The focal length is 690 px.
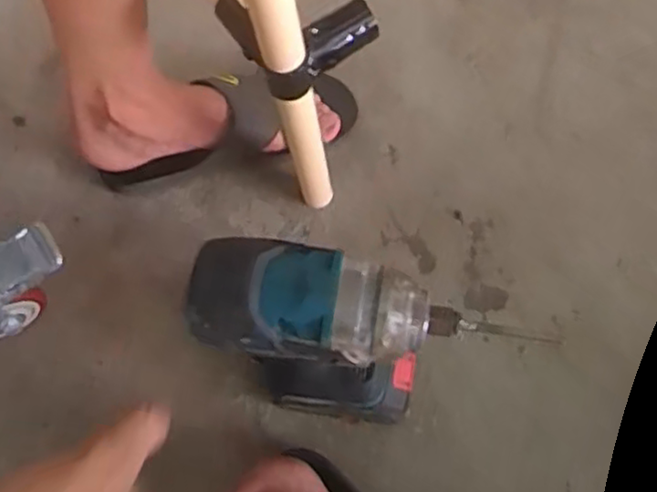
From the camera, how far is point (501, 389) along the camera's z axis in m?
0.586

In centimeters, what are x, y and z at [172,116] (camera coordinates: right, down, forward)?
(-13.4, -11.2, 59.4)

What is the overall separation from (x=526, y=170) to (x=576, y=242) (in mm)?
83

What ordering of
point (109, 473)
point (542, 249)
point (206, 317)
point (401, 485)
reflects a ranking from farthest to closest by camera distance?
1. point (542, 249)
2. point (401, 485)
3. point (206, 317)
4. point (109, 473)

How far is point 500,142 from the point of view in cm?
66.3

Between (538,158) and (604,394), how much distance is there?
224 mm

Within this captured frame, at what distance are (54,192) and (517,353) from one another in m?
0.459

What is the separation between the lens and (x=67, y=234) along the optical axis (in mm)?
650

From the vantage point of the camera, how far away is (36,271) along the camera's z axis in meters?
0.549

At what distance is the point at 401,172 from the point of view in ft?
2.180

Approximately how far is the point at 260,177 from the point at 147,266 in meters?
0.136

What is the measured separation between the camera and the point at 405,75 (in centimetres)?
70.1

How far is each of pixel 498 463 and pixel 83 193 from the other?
1.482ft

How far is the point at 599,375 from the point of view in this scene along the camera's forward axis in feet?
1.917

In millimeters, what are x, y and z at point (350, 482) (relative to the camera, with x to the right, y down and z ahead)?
(18, 188, 549)

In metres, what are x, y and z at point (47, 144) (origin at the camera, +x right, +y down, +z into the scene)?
(-0.282, -0.102, 0.692)

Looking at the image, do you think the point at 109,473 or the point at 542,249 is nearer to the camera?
the point at 109,473

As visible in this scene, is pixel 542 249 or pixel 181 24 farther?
pixel 181 24

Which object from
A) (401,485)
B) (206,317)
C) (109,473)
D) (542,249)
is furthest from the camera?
(542,249)

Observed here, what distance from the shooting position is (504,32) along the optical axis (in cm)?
70.7

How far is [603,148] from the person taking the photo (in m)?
0.658

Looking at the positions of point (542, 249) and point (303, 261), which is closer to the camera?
point (303, 261)

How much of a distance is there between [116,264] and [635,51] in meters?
0.550
